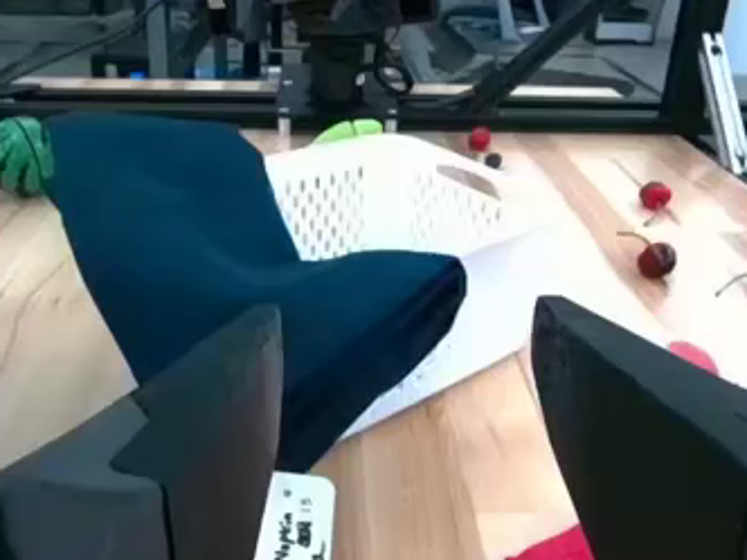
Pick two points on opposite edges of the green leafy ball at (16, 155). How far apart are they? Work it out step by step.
Physical size ≈ 5.9 cm
Endpoints: (16, 118), (16, 194)
Size in the image = 194 - 118 = 76 px
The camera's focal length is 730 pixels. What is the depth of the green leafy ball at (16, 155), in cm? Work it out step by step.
Depth = focal length * physical size / size in the image = 730 * 5.9 / 76 = 56.7 cm
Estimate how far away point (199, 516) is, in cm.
6.6
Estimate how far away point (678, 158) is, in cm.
70.9
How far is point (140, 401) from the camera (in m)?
0.073
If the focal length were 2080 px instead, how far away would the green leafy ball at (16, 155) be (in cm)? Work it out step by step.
Depth = focal length * physical size / size in the image = 2080 * 5.9 / 76 = 161.5 cm
